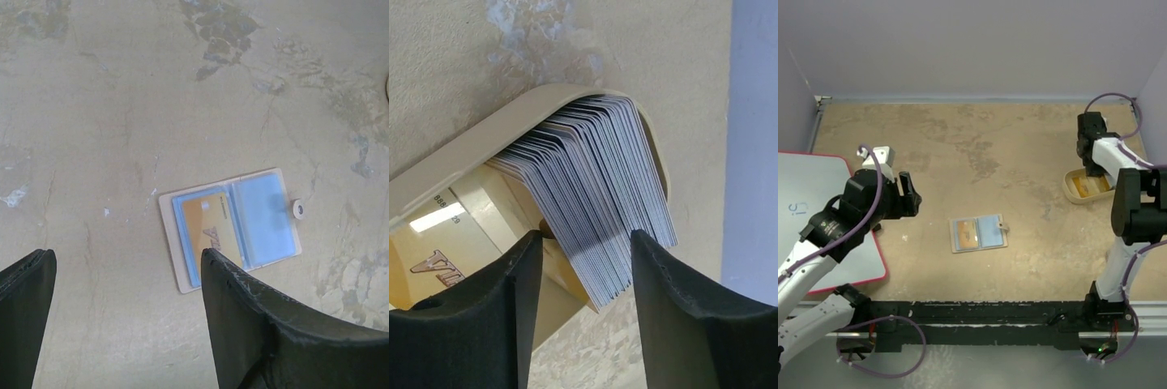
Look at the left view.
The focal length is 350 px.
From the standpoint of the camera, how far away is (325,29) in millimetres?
486

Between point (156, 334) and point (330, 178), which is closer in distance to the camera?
point (156, 334)

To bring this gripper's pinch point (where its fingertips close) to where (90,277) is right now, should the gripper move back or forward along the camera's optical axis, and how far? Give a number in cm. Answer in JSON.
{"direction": "forward", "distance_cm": 17.9}

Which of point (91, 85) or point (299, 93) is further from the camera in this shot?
point (299, 93)

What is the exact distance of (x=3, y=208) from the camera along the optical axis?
11.68 inches

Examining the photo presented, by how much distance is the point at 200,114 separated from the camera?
39.3 cm

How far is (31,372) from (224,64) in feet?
1.25

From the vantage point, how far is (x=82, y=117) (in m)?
0.34

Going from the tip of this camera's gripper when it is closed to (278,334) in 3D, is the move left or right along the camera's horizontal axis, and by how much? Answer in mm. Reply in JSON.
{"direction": "right", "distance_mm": 44}

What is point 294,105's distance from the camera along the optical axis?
1.475ft

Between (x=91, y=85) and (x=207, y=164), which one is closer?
(x=91, y=85)

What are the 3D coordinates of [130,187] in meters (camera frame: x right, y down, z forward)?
(-0.066, -0.007, 0.350)

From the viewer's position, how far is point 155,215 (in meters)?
0.36

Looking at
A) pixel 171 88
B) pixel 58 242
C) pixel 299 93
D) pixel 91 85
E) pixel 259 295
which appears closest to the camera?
pixel 259 295

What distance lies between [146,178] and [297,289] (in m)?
0.22

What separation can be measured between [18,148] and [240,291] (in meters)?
0.28

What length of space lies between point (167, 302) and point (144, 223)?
0.08 metres

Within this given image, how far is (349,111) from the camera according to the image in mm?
487

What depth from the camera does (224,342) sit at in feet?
0.35

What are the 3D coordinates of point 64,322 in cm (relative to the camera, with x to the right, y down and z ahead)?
(-12.1, 11.9, 31.0)

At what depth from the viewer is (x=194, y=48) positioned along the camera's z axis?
15.68 inches

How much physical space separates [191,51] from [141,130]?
0.11 m

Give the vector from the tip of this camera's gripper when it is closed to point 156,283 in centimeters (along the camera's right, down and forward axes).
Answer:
(-1.1, 6.4, 20.6)

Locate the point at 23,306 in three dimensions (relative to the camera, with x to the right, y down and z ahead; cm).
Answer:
(-5.3, 3.5, 10.0)

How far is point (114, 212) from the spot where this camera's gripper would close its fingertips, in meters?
0.20

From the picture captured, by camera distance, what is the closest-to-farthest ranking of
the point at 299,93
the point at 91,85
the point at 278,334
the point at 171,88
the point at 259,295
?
the point at 278,334 → the point at 259,295 → the point at 91,85 → the point at 171,88 → the point at 299,93

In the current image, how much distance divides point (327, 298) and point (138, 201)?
260 mm
